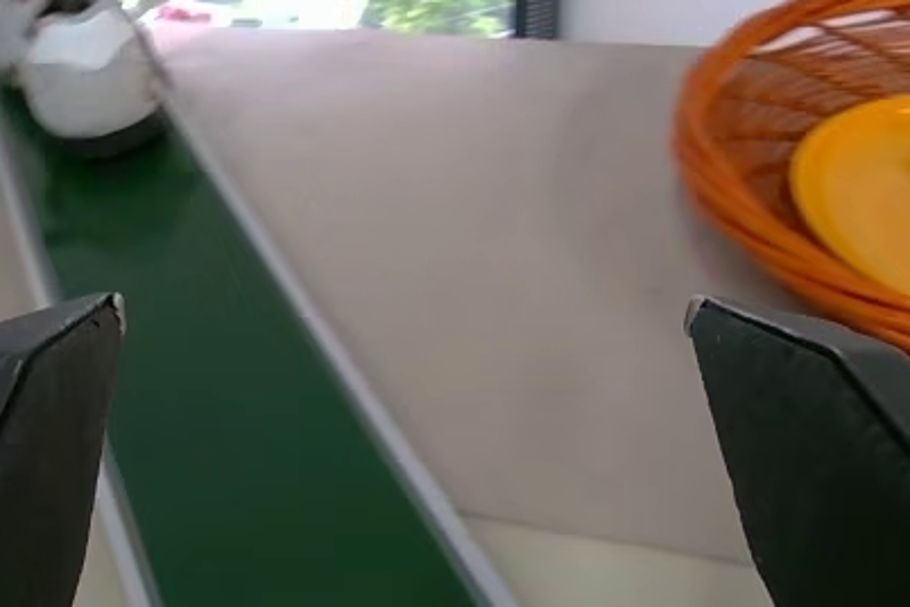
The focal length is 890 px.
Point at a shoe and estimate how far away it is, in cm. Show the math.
Location: (55, 30)
Edges: (25, 97), (132, 20)
Size in the image = √((132 - 25)² + (97 - 20)²) = 132 px
Physical size ≈ 6.4 cm
Depth = focal length · physical size / size in the image = 890 · 6.4 / 132 = 43.2 cm
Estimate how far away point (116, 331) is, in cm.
10.7
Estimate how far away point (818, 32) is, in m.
0.456
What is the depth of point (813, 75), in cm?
44.6
